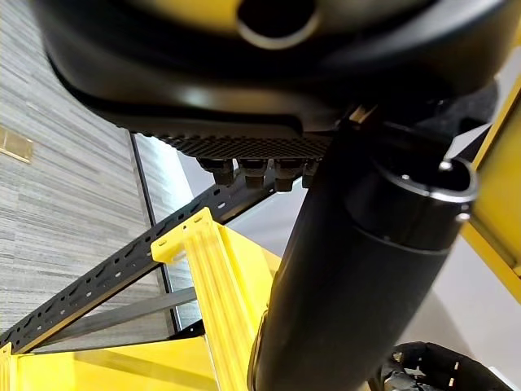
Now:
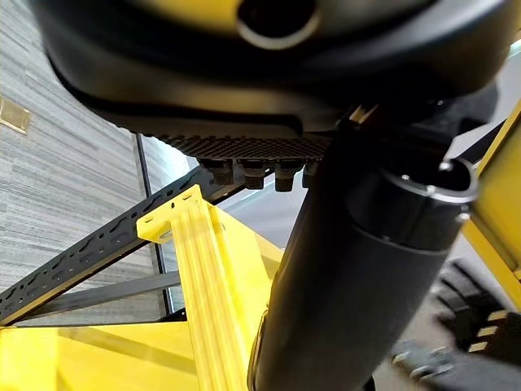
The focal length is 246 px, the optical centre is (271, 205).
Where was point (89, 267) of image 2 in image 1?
[107, 291]
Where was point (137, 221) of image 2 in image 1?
[152, 244]
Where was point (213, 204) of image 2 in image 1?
[223, 224]
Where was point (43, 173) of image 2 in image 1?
[48, 199]
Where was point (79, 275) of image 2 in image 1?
[97, 300]
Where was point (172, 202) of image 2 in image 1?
[184, 225]
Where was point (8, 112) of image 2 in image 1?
[12, 143]
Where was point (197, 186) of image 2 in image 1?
[207, 208]
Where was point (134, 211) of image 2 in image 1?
[147, 235]
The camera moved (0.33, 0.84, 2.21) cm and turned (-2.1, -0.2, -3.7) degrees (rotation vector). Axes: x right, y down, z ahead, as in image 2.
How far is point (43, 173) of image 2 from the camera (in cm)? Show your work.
Match in image 1: (48, 199)
Lens distortion: small
Corrected for the turn = (48, 199) rotated by (2.1, 0.2, 3.7) degrees = (50, 176)
Shift in x = 50 - 43 = 7 px, too small to triangulate
Depth by eye ≈ 76.8 cm
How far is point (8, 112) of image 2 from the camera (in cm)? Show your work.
Match in image 1: (12, 143)
Lens distortion: small
Corrected for the turn = (12, 143) rotated by (2.1, 0.2, 3.7) degrees = (16, 117)
Shift in x = 16 - 8 = 8 px, too small to triangulate
Depth by eye ≈ 74.6 cm
